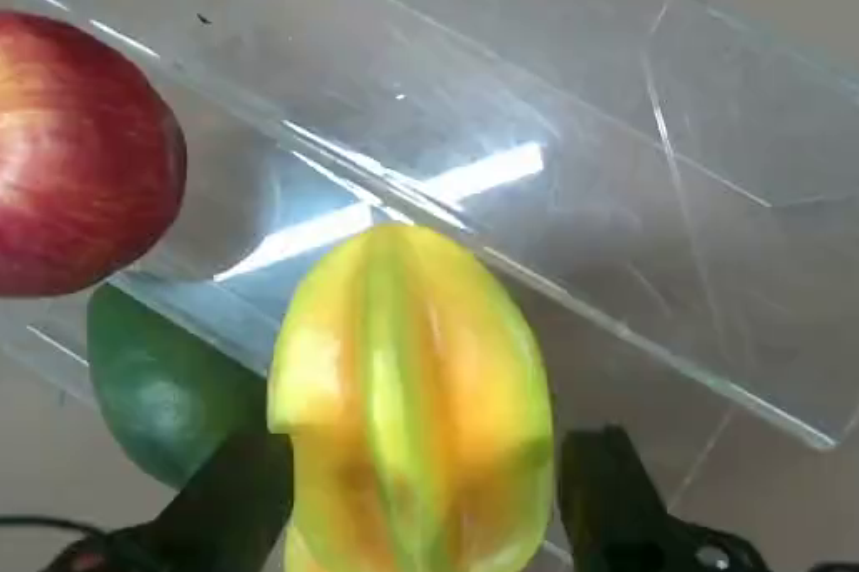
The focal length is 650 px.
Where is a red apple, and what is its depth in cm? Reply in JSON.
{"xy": [49, 155], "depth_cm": 15.5}
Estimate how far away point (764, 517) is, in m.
0.295
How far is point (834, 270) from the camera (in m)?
0.289
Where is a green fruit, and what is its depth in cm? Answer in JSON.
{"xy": [172, 389], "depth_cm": 23.2}
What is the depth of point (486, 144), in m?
0.302
